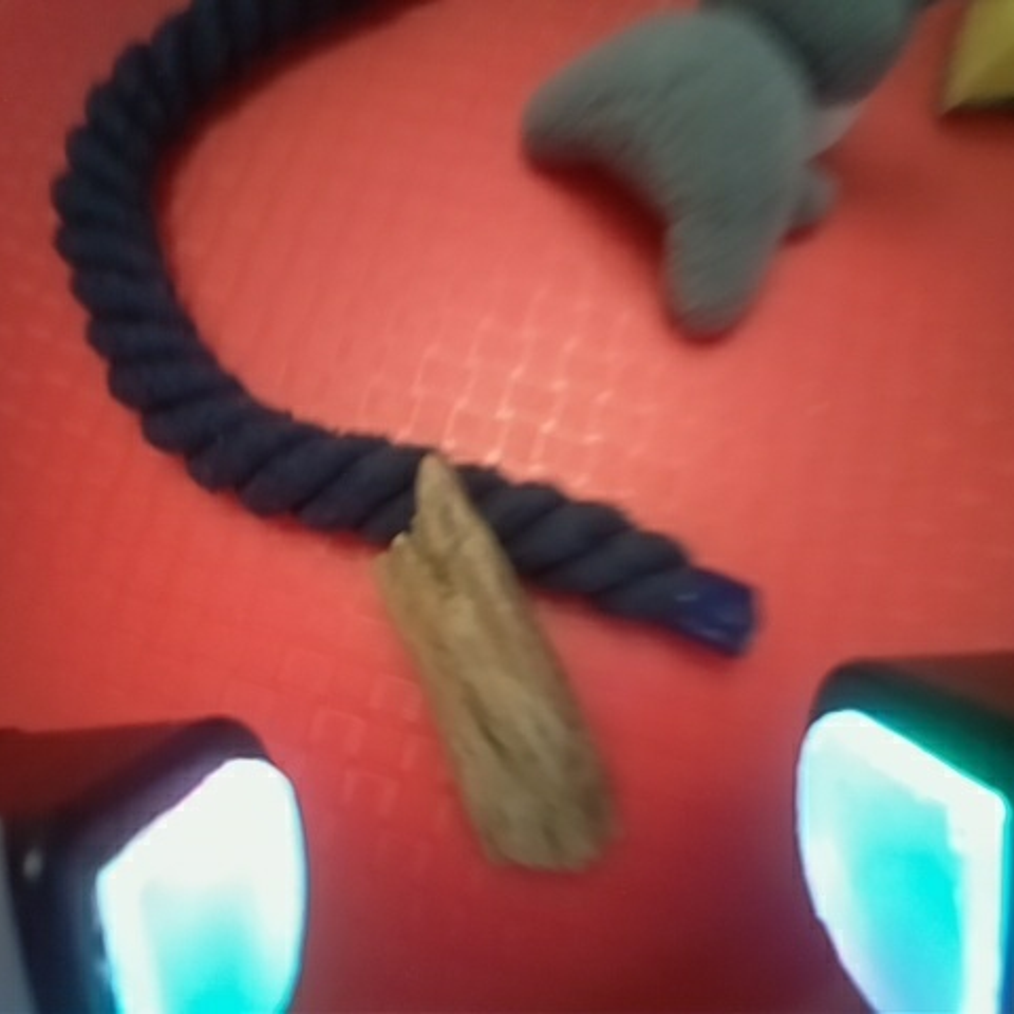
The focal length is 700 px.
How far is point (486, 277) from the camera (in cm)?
13.2
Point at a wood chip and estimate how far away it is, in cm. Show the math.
Position in the image: (501, 702)
Opposite edges: (416, 505), (569, 869)
Size in the image = sqrt((569 - 416)^2 + (869 - 505)^2) = 395 px
True size: about 5.9 cm
Depth = focal length * true size / size in the image = 700 * 5.9 / 395 = 10.5 cm
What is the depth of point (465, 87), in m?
0.141
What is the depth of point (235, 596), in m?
0.120
